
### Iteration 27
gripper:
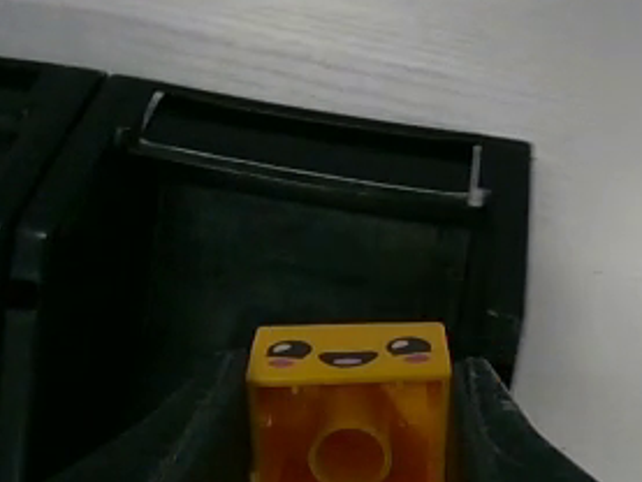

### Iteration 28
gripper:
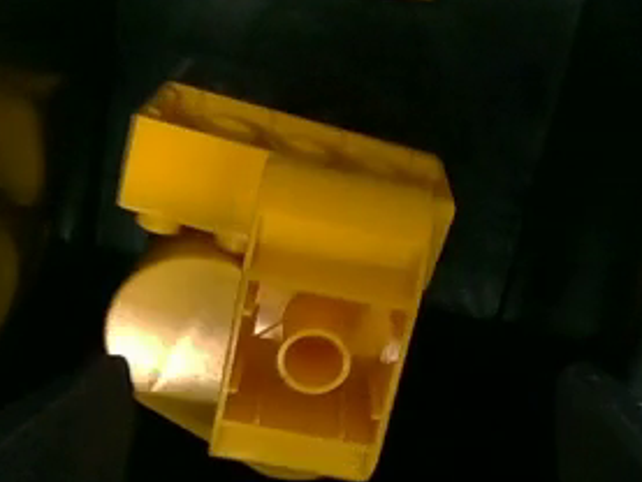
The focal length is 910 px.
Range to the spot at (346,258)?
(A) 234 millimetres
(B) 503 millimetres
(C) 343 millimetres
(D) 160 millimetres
D
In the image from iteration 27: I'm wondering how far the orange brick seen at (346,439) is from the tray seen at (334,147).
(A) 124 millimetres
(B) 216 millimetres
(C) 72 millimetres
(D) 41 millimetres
A
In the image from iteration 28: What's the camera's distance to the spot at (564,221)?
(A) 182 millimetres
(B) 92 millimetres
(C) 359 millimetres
A
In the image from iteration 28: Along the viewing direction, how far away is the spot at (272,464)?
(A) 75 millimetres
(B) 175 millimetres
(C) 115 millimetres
B
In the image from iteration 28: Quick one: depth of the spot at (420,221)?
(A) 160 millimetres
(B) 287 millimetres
A
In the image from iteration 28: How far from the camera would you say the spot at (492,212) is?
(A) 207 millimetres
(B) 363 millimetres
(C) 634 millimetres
A
